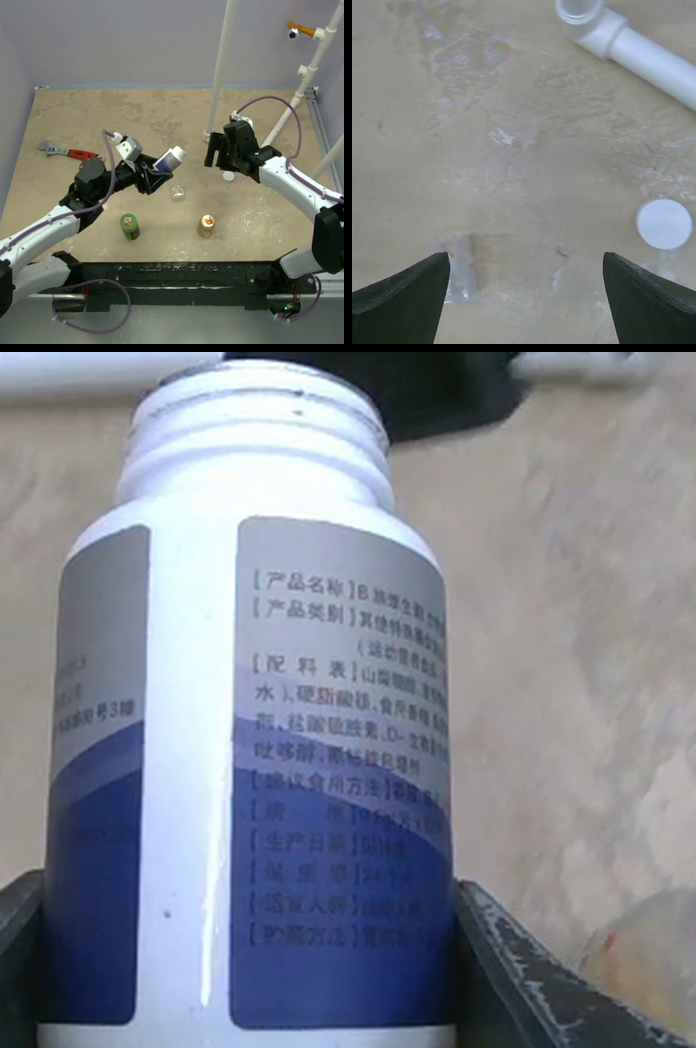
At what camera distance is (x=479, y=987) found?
114 millimetres

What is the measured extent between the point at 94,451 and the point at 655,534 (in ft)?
0.861

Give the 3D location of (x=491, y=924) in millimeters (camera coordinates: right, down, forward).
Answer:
(16, 26, 122)

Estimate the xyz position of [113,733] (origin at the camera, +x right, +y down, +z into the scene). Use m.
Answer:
(-0.026, 0.004, 0.116)

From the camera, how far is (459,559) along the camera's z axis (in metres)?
0.457

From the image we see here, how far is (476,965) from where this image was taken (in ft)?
0.382

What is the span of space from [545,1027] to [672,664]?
1.293 feet

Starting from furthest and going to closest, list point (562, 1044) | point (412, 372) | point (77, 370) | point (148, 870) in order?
point (77, 370)
point (412, 372)
point (148, 870)
point (562, 1044)

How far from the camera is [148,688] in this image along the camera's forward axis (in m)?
0.115

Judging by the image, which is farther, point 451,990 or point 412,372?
point 412,372

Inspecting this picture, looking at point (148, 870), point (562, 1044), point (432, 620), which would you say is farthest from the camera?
point (432, 620)

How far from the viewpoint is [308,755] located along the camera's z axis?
113mm

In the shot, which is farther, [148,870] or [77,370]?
[77,370]

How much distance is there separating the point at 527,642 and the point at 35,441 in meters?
0.215

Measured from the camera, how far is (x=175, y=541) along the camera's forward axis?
11.9 cm

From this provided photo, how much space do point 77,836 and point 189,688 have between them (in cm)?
2.1

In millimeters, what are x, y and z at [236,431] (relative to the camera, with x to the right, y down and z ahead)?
(-14, -33, 129)

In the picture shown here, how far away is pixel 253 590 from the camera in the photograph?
11.7 cm

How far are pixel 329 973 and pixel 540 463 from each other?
17.14 inches

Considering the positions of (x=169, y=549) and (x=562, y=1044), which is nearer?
(x=562, y=1044)

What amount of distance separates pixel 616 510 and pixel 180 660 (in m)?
0.429

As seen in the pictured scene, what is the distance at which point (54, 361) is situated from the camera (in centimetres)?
40.7

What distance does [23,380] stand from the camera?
40.4 cm
